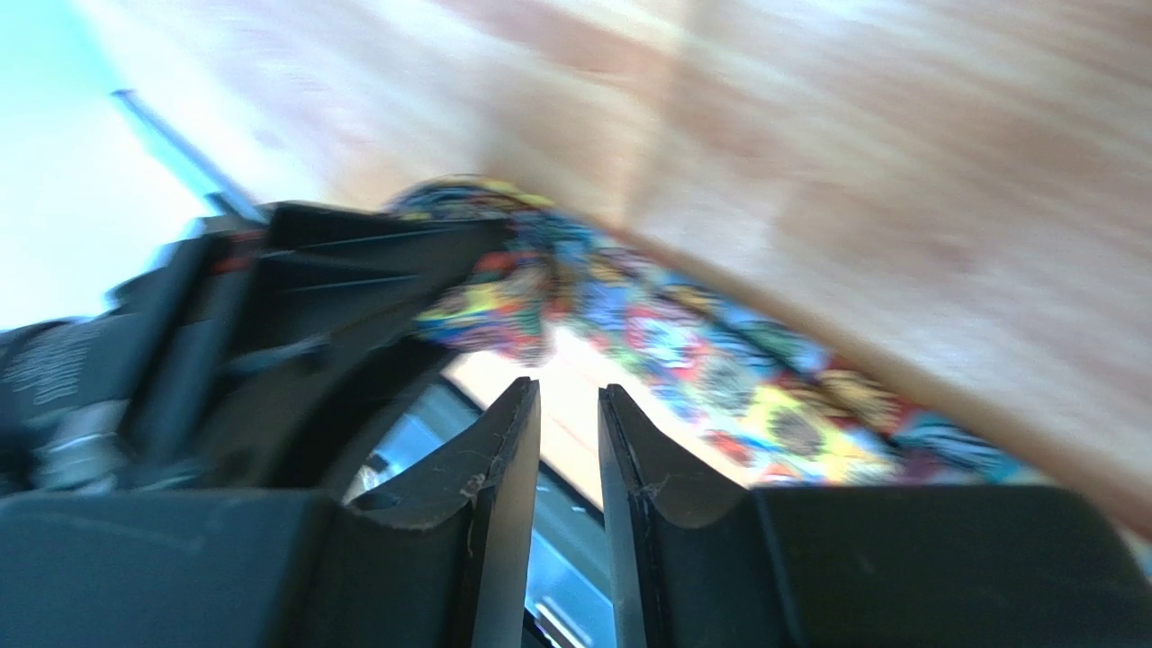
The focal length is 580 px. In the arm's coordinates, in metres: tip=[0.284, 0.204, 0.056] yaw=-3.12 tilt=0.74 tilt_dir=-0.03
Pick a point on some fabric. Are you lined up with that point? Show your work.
Fabric: at (774, 399)
Spot straight below the gripper: (664, 299)
Error right in the picture ≈ 0.041 m
Error up in the picture ≈ -0.008 m
Picture right, in the arm's axes = (cos(yaw), sin(yaw)) = (cos(-3.12), sin(-3.12)) = (-1.000, -0.022)
Picture up, in the arm's axes = (-sin(yaw), cos(yaw)) = (0.022, -1.000)
Move = error right × picture right + error up × picture up = 0.041 × (-1.000, -0.022) + (-0.008) × (0.022, -1.000) = (-0.041, 0.007) m
Target = tip + move = (0.284, 0.204) + (-0.041, 0.007) = (0.243, 0.211) m
Distance to move = √((-0.041)² + 0.007²) = 0.042 m
Lined up (within 0.02 m)? 0.042 ≥ 0.02, so no
